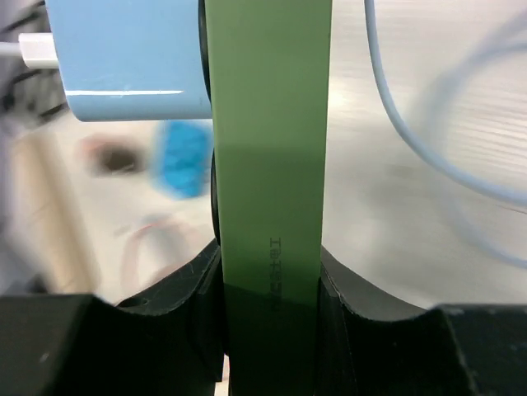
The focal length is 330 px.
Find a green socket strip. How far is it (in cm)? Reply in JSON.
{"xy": [268, 44], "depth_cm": 7.3}
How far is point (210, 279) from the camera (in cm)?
9.3
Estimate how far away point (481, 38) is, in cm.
16.2
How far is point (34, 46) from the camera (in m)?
0.092
